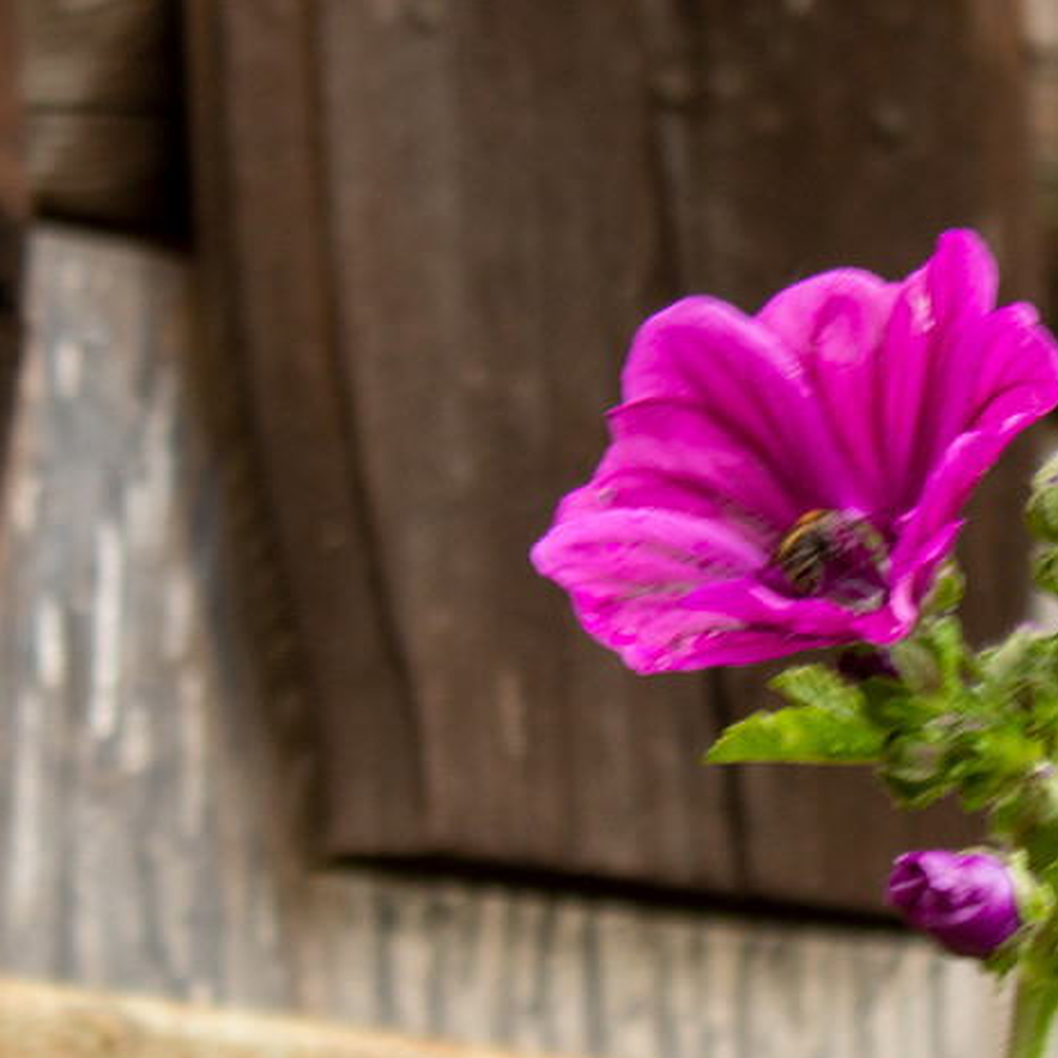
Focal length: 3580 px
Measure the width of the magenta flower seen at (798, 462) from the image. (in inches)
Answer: 1.9
